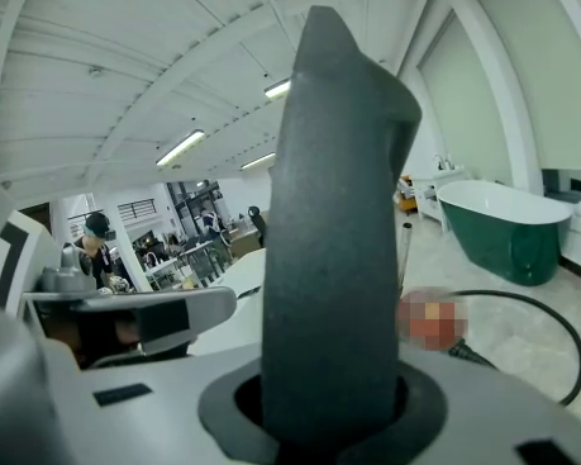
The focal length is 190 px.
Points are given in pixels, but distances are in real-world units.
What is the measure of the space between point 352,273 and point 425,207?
322.1 centimetres

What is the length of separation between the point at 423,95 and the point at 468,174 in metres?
1.56

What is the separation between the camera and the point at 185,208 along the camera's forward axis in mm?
6872

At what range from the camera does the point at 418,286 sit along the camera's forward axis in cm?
136.0

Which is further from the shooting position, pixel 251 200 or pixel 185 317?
pixel 251 200

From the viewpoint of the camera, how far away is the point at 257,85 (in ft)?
8.41

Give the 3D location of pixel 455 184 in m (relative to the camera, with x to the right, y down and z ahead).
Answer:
(1.729, -0.538, 1.540)

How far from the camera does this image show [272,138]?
16.839 ft

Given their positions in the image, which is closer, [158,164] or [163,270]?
[158,164]

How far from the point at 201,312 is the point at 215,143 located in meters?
4.89

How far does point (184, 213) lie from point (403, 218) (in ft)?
23.46

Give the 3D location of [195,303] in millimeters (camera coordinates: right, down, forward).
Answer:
(-66, 47, 124)

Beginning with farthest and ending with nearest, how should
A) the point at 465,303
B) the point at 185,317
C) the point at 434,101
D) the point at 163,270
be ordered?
the point at 163,270 > the point at 434,101 > the point at 465,303 > the point at 185,317

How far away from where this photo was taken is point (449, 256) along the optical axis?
150.5 centimetres

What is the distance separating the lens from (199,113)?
2.80 m

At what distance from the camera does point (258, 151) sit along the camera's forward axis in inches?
225.62

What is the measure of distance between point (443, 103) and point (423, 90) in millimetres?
524

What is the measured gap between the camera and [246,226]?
6702mm

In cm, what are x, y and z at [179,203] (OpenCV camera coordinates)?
(-419.9, -107.7, 689.9)

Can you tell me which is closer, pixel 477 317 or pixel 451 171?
pixel 477 317

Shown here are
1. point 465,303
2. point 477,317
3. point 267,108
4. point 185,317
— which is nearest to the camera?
point 185,317

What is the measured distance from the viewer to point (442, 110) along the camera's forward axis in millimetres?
2002

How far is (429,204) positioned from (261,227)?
8.388ft
